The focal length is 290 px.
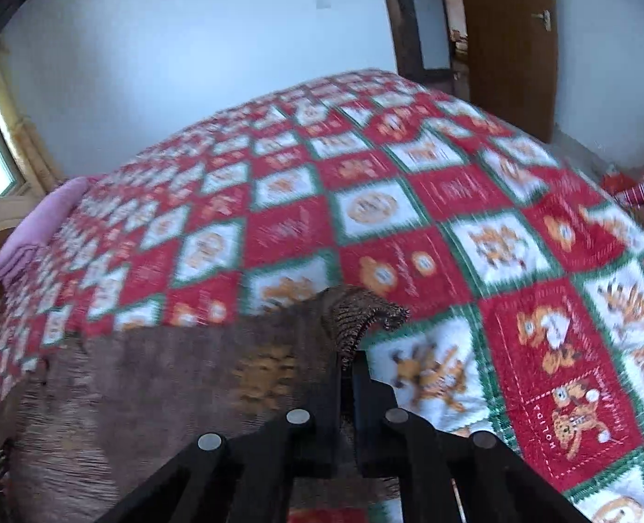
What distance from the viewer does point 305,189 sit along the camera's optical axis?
1.141ft

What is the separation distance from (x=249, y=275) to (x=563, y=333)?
27.3cm

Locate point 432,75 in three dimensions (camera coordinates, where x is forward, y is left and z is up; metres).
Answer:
(2.923, -1.370, 2.456)

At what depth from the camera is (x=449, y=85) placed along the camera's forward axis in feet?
9.882

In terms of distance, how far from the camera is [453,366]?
15.9 cm

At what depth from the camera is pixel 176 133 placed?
3.189 ft

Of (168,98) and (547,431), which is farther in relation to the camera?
(168,98)

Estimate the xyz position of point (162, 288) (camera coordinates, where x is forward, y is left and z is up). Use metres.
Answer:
(0.288, 0.183, -0.027)

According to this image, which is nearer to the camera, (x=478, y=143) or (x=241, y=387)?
(x=241, y=387)

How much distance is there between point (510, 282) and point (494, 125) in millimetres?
346

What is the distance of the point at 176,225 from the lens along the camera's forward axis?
14.80 inches

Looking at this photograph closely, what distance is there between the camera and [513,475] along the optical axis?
1.67 inches

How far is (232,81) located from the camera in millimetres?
1549

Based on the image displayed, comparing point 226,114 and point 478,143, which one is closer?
point 478,143

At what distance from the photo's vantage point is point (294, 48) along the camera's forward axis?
1494 millimetres

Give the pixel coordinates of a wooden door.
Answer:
(509, 49)

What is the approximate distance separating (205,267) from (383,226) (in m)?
0.192

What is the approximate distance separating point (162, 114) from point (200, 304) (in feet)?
6.332
